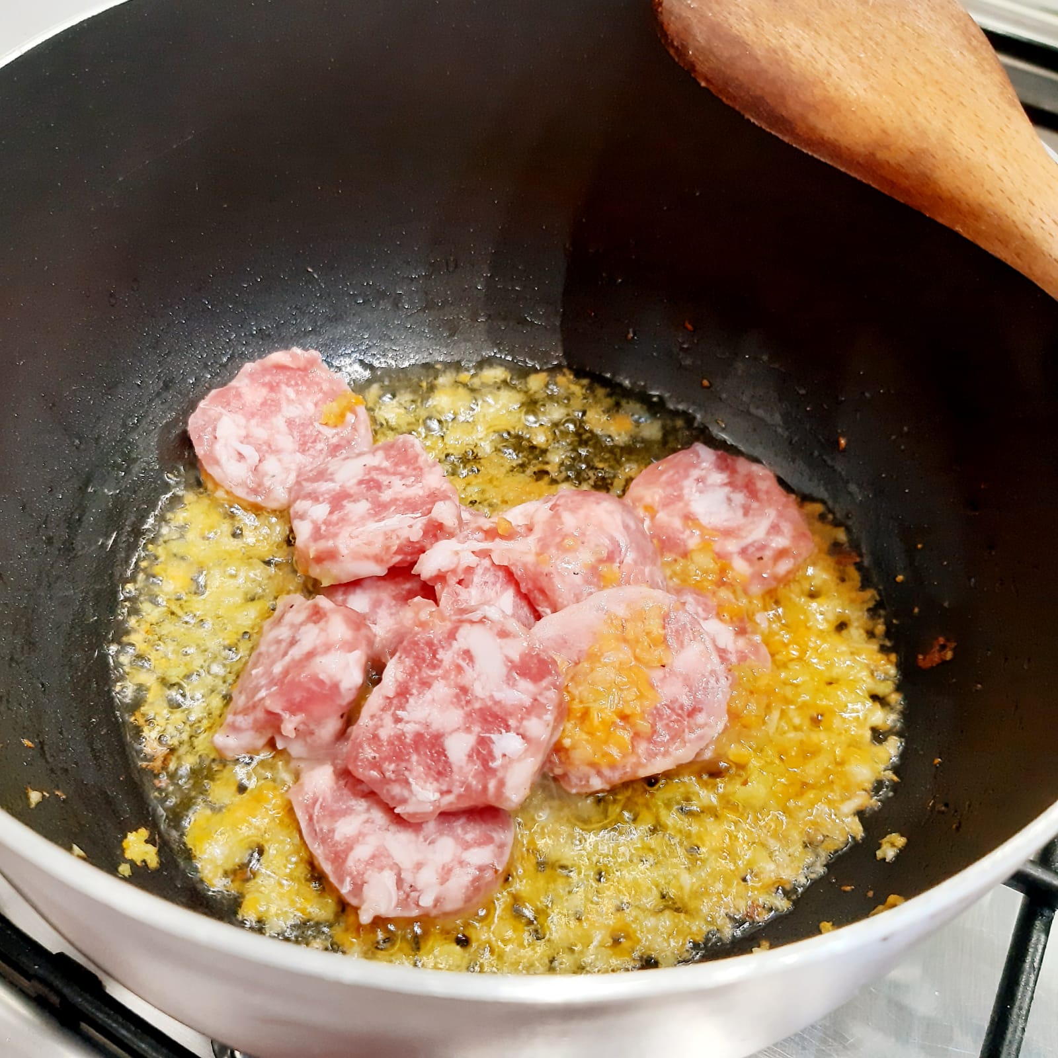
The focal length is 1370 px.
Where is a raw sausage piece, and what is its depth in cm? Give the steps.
Location: (398, 849)
Opposite edges: (294, 813), (497, 881)
Apparent span = sqrt((497 - 294)^2 + (881 - 813)^2) = 214 px
Real span ≈ 3.7 cm
Depth = focal length * real span / apparent span = 1370 * 3.7 / 214 = 23.7 cm
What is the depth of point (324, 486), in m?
0.28
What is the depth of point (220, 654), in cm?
26.9
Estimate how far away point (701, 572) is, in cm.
27.9
